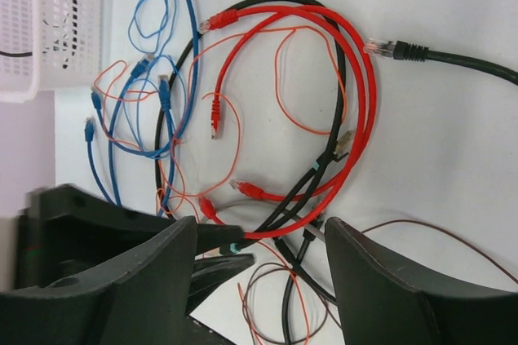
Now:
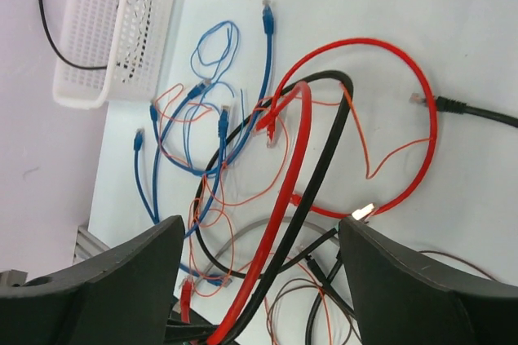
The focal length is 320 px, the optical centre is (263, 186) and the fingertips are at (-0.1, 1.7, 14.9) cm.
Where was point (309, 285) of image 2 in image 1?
[280, 268]
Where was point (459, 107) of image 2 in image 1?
[421, 52]
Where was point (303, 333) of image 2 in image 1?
[279, 317]
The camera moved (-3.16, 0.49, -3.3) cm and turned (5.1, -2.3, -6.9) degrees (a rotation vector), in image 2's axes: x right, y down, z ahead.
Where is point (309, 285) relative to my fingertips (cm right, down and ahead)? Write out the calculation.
Same point in image 1: (280, 268)
Lens distortion: small
Without the rotation = (280, 268) rotated by (-5.1, 2.3, 6.9) degrees = (282, 302)
Shift in x = 282 - 309 = -27 px
Pixels from centre = 282 - 263 = 19 px
Depth = (focal length * move right - pixels from centre * move ahead) / shift = (320 * (-3.16) - 19 * (-3.3)) / (-27) = (-1011.2 - (-62.7)) / (-27) = -948.5 / (-27) = 35.1 cm
Right of the camera = (x - centre x) * depth / focal length = (309 - 263) * 35.1 / 320 = 5.0 cm
Down from the camera = (y - centre y) * depth / focal length = (285 - 186) * 35.1 / 320 = 10.9 cm
From the fingertips = (right, down, depth) - fingertips = (5.0, 10.9, 35.1) - (-0.1, 1.7, 14.9) = (5.1, 9.2, 20.2) cm
Between the fingers? no
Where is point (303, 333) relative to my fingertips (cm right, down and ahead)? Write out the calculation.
Same point in image 1: (279, 317)
Lens distortion: small
Without the rotation = (279, 317) rotated by (-5.1, 2.3, 6.9) degrees = (274, 354)
Shift in x = 274 - 303 = -29 px
Pixels from centre = 274 - 263 = 11 px
Depth = (focal length * move right - pixels from centre * move ahead) / shift = (320 * (-3.16) - 11 * (-3.3)) / (-29) = (-1011.2 - (-36.3)) / (-29) = -974.9 / (-29) = 33.6 cm
Right of the camera: about 4.2 cm
Down from the camera: about 15.6 cm
From the fingertips = (right, down, depth) - fingertips = (4.2, 15.6, 33.6) - (-0.1, 1.7, 14.9) = (4.3, 13.9, 18.7) cm
Between the fingers? no
